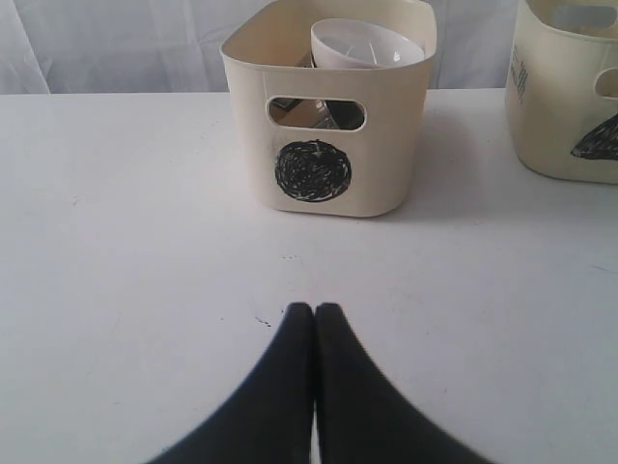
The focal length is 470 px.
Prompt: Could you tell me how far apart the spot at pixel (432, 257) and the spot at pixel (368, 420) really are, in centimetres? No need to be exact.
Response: about 34 centimetres

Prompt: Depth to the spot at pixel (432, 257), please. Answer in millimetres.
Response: about 393 millimetres

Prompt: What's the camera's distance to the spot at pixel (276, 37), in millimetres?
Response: about 525 millimetres

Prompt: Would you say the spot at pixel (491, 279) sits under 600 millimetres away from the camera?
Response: yes

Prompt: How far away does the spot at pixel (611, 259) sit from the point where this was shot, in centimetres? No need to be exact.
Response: about 39 centimetres

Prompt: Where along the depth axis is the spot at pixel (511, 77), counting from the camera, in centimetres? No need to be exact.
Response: about 57 centimetres

